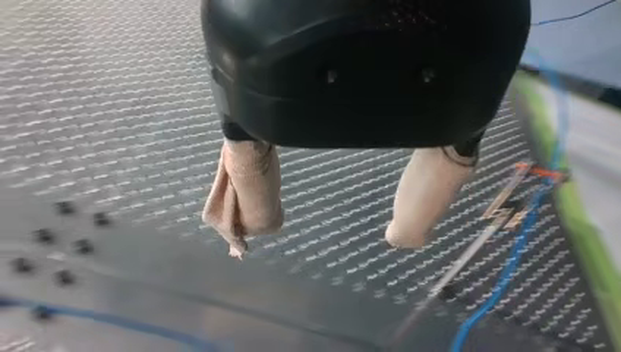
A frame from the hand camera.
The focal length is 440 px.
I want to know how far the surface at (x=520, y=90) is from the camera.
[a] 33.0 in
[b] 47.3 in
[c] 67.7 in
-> a
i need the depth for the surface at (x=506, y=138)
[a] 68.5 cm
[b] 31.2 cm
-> a
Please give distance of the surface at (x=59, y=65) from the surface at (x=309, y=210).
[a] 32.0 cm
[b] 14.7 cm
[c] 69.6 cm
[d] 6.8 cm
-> a
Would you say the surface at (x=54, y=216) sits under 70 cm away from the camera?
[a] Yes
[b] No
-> a
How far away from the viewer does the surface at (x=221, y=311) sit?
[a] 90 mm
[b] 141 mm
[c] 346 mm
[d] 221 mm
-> c
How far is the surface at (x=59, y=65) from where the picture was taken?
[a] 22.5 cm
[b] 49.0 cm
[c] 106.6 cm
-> b
